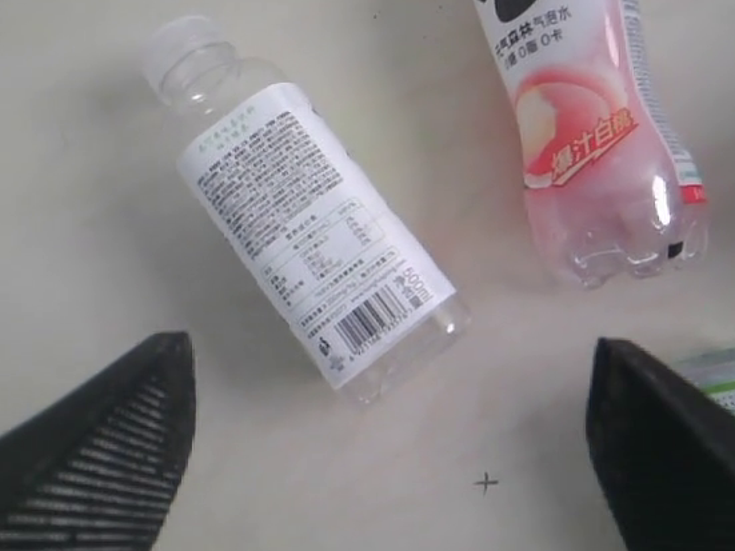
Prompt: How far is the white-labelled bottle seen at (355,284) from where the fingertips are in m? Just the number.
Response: 0.13

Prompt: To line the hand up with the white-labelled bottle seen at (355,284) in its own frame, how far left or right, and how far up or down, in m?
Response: 0.02 left; 0.04 down

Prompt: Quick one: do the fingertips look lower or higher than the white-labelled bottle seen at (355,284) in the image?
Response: lower

